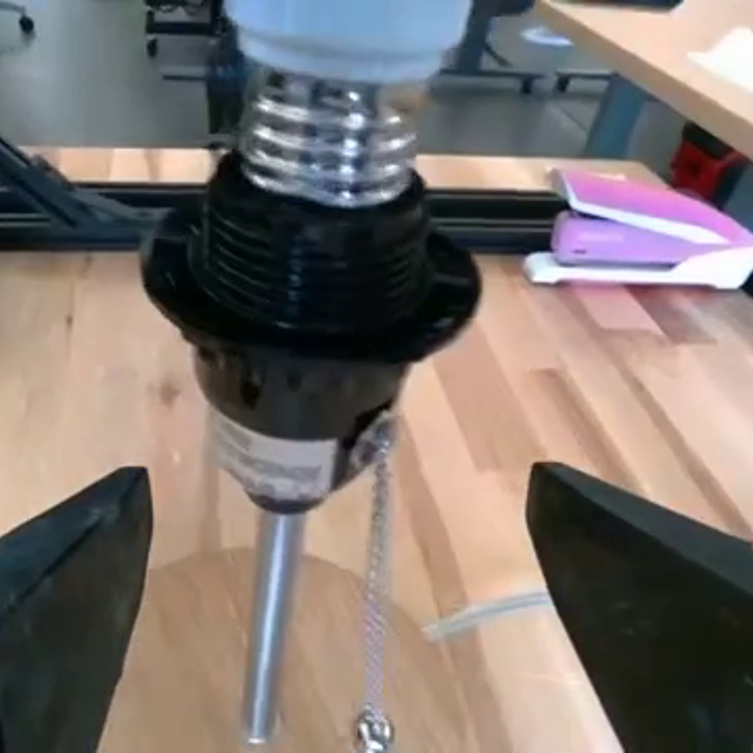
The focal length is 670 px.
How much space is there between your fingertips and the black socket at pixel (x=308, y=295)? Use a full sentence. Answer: The distance from the fingertips to the black socket at pixel (x=308, y=295) is 3.2 cm.
